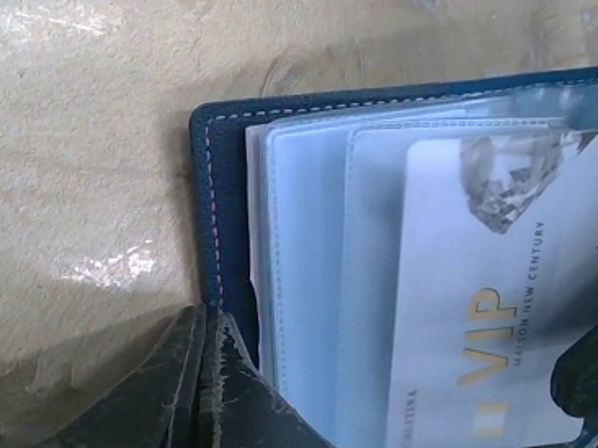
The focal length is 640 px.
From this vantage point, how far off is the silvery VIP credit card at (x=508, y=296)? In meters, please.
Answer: 0.152 m.
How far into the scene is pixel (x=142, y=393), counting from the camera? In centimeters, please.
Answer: Approximately 9.2 cm.
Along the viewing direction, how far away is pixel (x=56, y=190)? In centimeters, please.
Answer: That's 12.4 cm.
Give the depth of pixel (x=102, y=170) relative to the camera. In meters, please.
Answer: The camera is 0.130 m from pixel (x=102, y=170).
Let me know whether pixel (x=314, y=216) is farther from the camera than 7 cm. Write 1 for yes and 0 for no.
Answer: 1
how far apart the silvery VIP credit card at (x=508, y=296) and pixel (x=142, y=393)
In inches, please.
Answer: 3.7 in
